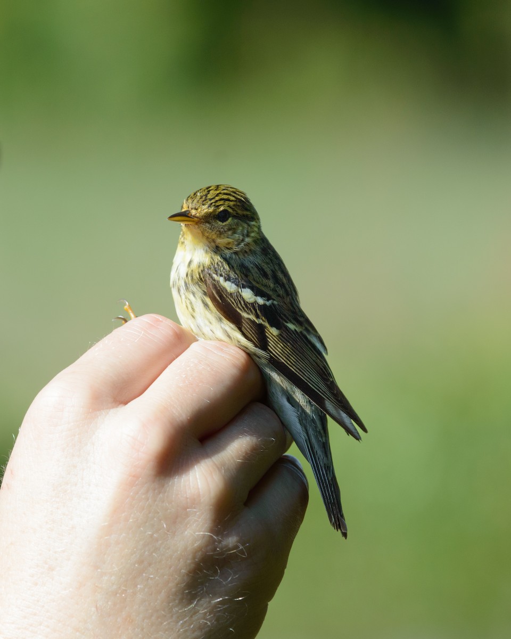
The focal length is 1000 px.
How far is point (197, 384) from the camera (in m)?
0.239
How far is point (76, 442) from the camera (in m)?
0.227
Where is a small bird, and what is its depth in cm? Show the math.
Pixel: (260, 322)
Edge pixels: (191, 194), (347, 534)
Size in pixels = √((347 - 191)² + (534 - 194)²) = 374 px
True size ≈ 11.6 cm
Depth = focal length × true size / size in pixels = 1000 × 11.6 / 374 = 31.0 cm
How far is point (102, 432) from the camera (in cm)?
22.8
